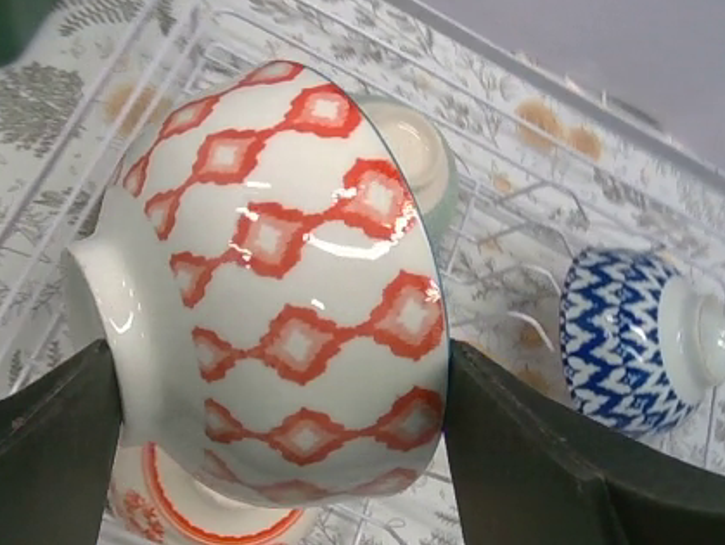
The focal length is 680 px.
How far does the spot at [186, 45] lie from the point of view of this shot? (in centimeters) 42.9 centimeters
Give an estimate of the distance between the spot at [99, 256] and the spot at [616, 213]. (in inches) 17.8 inches
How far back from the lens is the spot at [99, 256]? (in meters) 0.138 meters
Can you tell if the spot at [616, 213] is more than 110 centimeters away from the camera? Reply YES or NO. NO
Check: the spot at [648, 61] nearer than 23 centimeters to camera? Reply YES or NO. NO
